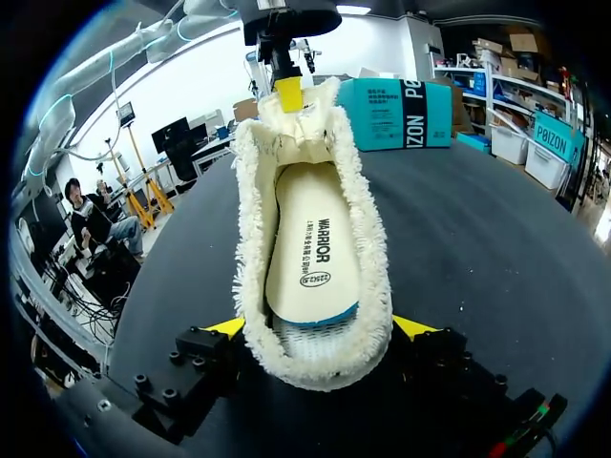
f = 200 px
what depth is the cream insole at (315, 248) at I'd say 0.110 m.
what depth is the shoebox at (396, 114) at I'd say 0.298 m.
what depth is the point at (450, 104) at I'd say 0.279 m.
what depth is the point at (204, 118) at I'd say 2.361 m.
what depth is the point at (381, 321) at I'd say 0.065 m.
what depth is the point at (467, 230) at I'd say 0.153 m.
